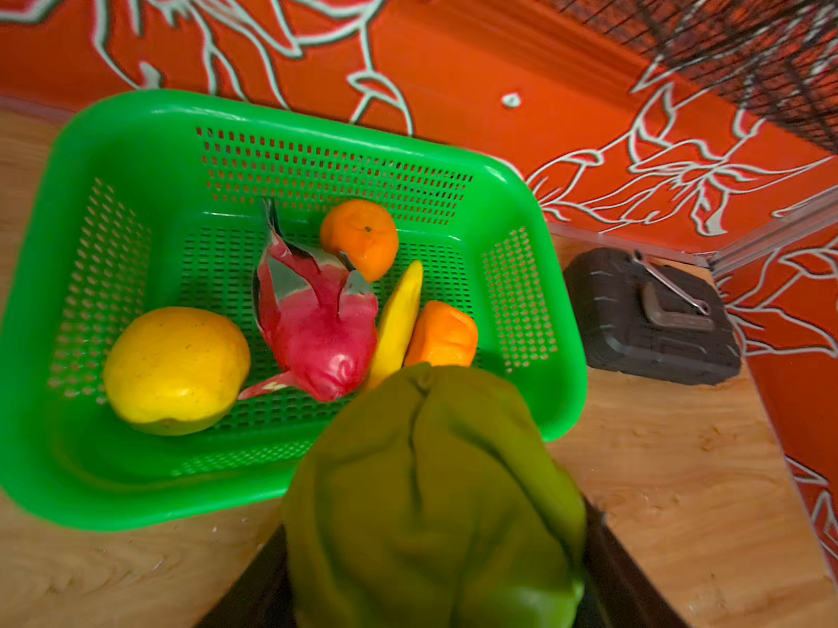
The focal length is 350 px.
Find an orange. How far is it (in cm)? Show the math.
Pixel: (356, 230)
Edges: (330, 212), (394, 258)
Apparent span = sqrt((394 - 330)**2 + (258 - 212)**2) = 79 px
Physical span ~ 7.0 cm
Depth = focal length * physical span / apparent span = 350 * 7.0 / 79 = 31.0 cm
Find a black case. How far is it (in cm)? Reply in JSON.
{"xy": [685, 356], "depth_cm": 42.3}
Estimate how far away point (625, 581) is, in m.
0.063
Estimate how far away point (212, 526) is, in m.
0.250
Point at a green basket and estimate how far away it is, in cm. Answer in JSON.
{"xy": [144, 234], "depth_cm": 27.8}
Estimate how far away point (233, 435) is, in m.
0.270
